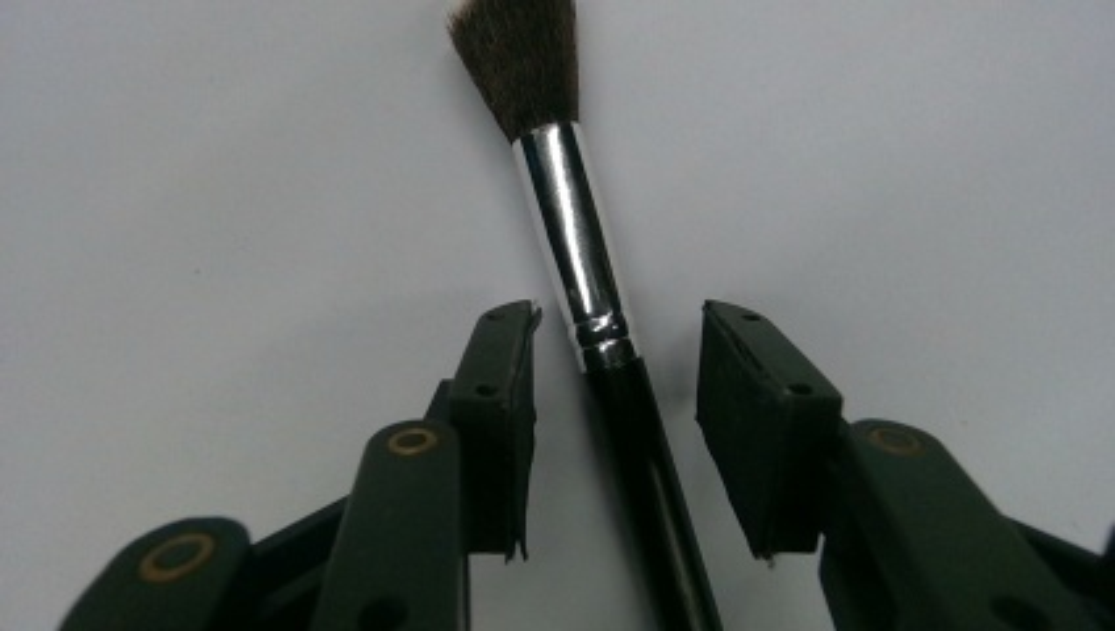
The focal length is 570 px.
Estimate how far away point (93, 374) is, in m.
0.119
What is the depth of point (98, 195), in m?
0.121
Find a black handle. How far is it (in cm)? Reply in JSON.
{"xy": [640, 458], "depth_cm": 10.6}
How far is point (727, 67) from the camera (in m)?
0.116
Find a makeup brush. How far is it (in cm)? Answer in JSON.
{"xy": [514, 35], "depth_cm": 10.6}
